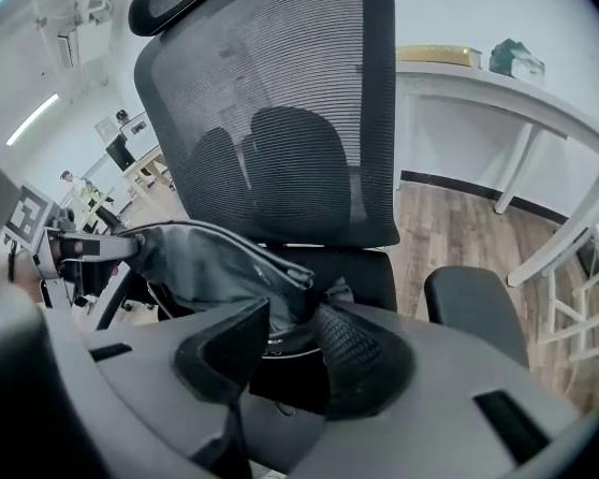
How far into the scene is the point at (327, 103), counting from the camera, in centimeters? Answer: about 16.3 cm
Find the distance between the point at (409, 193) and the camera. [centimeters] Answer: about 103.4 cm
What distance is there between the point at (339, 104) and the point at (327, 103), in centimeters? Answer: about 1.5 cm
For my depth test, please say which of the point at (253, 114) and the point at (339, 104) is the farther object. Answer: the point at (253, 114)
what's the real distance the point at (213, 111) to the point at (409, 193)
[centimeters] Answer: about 126.3 cm
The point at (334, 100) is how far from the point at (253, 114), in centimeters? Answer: about 11.7 cm
